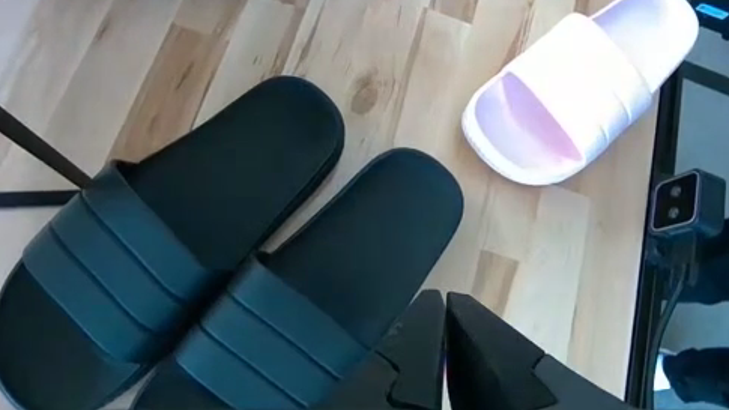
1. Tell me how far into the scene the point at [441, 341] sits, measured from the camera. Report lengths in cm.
Looks like 7.8 cm.
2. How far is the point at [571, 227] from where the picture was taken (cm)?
I'd estimate 38.1 cm.
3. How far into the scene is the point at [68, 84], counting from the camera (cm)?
I'd estimate 36.2 cm.
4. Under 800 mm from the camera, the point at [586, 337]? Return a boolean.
true
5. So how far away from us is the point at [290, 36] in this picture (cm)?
About 39.5 cm from the camera.
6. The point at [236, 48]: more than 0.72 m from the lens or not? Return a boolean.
false
